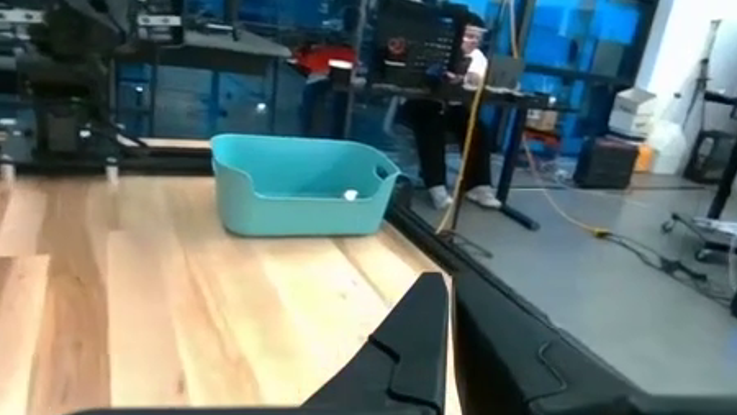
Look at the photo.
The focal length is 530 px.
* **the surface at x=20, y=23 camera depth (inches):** 19.0
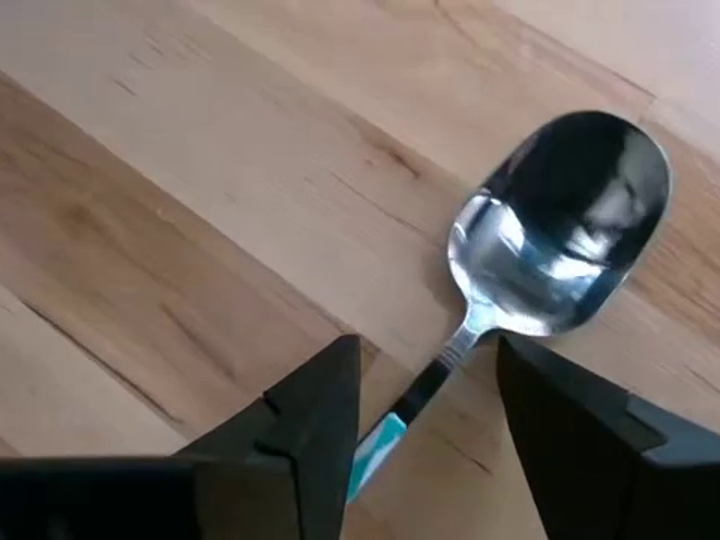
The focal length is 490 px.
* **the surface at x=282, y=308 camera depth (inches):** 4.6
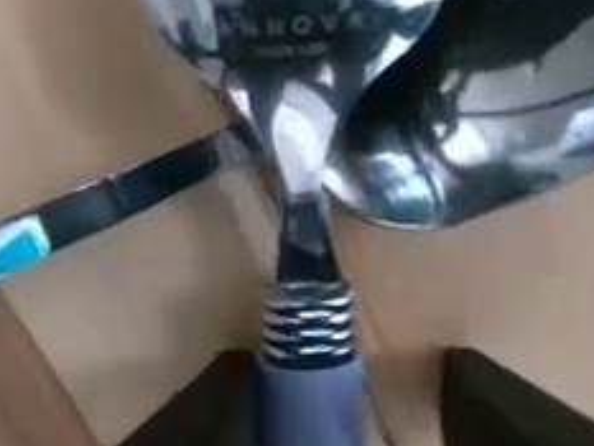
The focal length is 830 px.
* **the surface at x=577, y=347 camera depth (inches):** 4.2
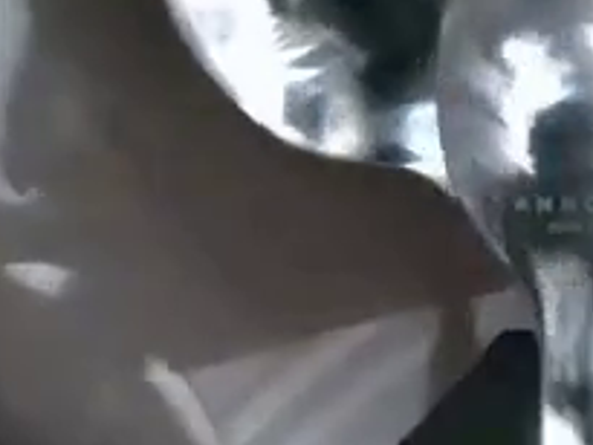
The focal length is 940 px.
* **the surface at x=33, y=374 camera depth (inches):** 5.0
